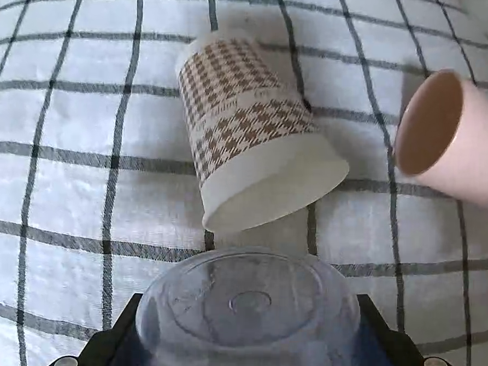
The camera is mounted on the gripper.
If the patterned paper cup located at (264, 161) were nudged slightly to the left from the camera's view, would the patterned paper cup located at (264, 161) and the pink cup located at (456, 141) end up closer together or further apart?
further apart

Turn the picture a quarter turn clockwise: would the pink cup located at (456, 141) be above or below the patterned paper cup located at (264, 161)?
below

